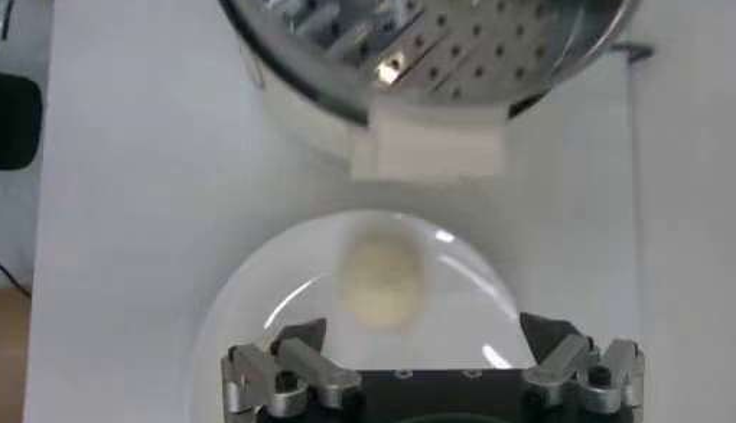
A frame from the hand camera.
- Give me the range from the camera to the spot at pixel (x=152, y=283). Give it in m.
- approx. 0.432 meters
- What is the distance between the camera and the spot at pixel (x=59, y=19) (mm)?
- approx. 448 millimeters
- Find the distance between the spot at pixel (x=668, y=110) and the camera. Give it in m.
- approx. 0.476 meters
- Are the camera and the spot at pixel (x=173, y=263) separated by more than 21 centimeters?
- yes
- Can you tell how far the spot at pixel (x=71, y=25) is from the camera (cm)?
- approx. 44.9 centimeters
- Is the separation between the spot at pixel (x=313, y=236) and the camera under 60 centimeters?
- yes
